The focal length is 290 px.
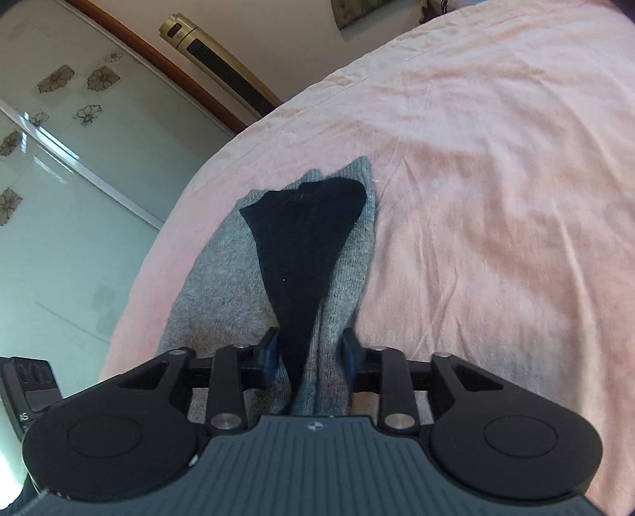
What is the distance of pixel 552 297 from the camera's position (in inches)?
3.70

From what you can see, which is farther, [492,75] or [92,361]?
[92,361]

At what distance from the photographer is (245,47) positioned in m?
1.054

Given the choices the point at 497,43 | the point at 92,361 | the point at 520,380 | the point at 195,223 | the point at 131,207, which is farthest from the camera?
the point at 131,207

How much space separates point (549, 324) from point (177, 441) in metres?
0.132

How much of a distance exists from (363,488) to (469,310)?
0.106m

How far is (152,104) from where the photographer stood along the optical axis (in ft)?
3.559

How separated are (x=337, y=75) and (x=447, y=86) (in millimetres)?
299

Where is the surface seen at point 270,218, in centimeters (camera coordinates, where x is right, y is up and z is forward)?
(-3.3, 3.6, 23.0)

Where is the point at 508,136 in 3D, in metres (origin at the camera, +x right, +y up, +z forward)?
(0.128, 0.083, 0.147)

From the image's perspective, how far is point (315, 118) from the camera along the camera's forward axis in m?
0.384

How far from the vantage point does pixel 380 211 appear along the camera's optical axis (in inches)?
7.83

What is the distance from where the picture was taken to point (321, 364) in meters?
0.137

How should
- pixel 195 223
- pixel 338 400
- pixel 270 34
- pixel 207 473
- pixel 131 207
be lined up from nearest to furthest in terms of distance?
pixel 207 473, pixel 338 400, pixel 195 223, pixel 131 207, pixel 270 34

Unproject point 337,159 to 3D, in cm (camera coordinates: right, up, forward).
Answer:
(2.6, 10.4, 28.0)

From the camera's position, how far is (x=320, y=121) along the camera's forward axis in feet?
1.191

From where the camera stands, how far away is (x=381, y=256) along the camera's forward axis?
17.6 cm

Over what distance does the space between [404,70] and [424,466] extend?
38.1 cm

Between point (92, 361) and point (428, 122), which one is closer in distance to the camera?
point (428, 122)

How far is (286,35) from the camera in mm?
991

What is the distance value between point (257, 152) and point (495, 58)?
1.271 feet

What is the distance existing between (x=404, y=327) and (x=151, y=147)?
1272 millimetres

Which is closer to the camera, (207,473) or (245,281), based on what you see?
(207,473)
